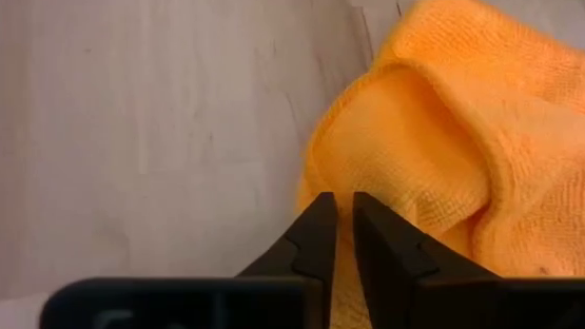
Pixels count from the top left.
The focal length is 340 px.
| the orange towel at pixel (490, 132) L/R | right |
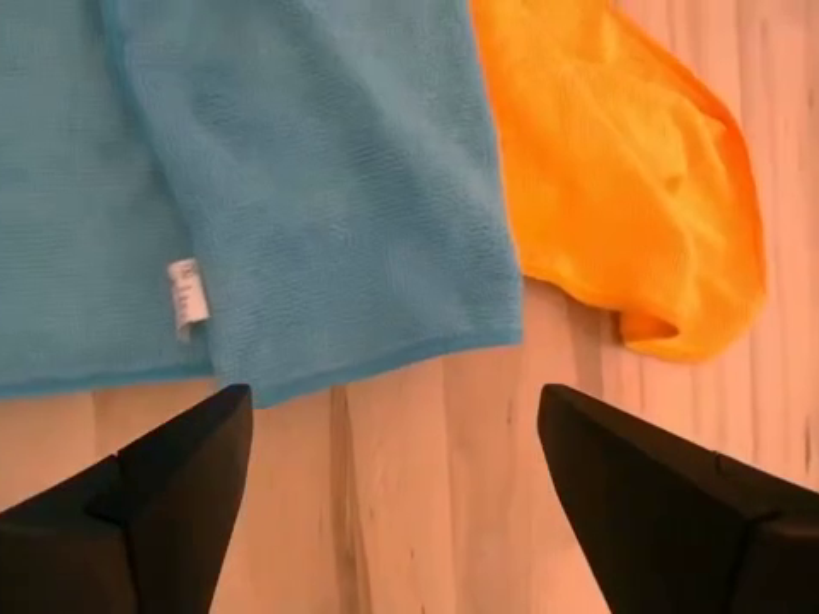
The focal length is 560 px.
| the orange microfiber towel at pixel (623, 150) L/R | right |
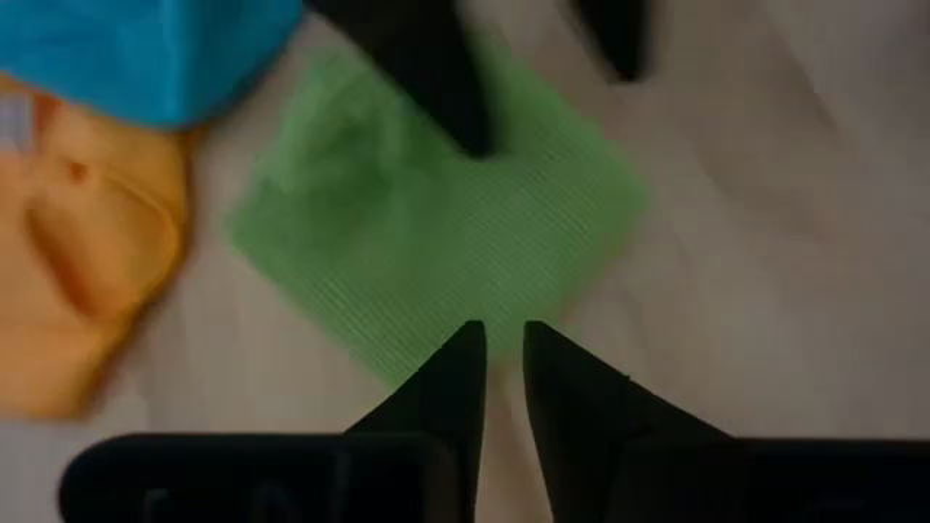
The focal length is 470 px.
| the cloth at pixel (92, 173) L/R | left |
